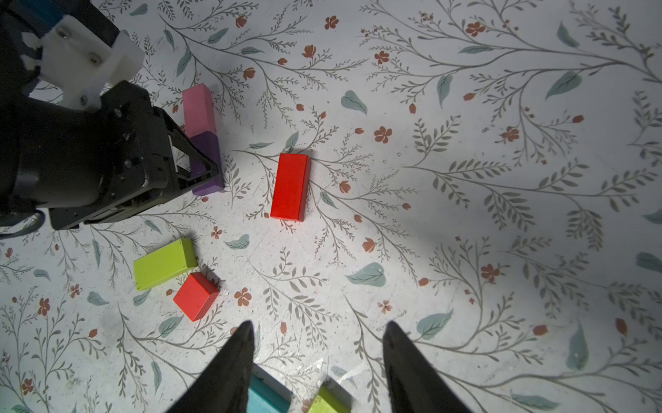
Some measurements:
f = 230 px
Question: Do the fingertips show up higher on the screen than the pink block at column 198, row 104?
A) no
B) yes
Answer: A

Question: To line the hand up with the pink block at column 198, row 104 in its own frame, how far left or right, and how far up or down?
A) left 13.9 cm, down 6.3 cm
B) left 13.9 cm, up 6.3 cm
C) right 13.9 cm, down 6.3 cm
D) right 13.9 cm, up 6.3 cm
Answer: B

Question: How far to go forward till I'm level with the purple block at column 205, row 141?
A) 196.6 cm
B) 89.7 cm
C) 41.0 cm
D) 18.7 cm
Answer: D

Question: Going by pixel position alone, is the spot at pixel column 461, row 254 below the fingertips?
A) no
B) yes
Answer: A

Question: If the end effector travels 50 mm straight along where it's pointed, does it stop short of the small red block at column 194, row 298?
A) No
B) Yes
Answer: B

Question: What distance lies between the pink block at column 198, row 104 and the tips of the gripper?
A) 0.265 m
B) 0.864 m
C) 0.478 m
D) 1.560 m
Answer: A

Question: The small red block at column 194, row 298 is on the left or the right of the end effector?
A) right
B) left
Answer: B

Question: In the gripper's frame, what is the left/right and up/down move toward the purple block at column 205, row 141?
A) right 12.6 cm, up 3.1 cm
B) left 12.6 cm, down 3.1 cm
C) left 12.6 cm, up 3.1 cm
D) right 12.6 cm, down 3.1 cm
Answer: C

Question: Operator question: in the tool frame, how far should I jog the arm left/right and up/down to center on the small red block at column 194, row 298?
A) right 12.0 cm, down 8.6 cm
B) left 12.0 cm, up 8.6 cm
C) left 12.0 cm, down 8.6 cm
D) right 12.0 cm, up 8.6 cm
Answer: C

